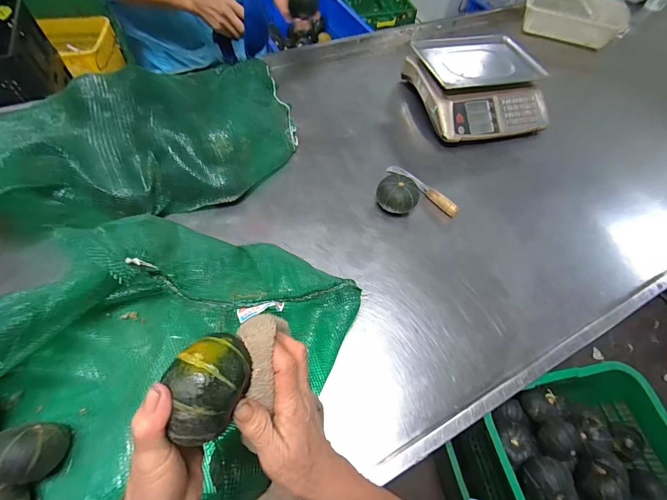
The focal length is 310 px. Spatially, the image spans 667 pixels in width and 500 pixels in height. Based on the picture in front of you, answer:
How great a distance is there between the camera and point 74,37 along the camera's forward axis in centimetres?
187.5

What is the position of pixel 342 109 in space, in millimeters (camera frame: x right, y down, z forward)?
(26, -417, 926)

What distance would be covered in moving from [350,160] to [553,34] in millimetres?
971

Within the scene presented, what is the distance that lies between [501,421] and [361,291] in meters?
0.489

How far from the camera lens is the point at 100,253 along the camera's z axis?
0.462 m

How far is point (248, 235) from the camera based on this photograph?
2.200 feet

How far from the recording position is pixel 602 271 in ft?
2.135

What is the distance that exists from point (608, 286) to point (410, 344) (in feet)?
1.453

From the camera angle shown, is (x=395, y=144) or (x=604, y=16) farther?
(x=604, y=16)

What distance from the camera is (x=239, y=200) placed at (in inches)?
28.39

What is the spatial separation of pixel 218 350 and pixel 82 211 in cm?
56.7

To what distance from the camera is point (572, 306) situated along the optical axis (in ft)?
2.053

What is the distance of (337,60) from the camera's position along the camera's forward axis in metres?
1.036

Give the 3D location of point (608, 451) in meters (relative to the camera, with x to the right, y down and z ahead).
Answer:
(0.604, 0.444, 0.688)

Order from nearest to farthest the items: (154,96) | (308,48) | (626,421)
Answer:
1. (154,96)
2. (626,421)
3. (308,48)

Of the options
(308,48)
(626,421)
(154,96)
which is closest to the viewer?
(154,96)

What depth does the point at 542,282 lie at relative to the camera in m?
0.654

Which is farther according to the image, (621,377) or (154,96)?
(621,377)

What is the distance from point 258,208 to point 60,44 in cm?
218.5

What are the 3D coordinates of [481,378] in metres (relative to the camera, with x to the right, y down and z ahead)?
(0.258, 0.224, 0.544)

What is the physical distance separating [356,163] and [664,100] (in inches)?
61.40

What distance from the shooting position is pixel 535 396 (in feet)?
2.464
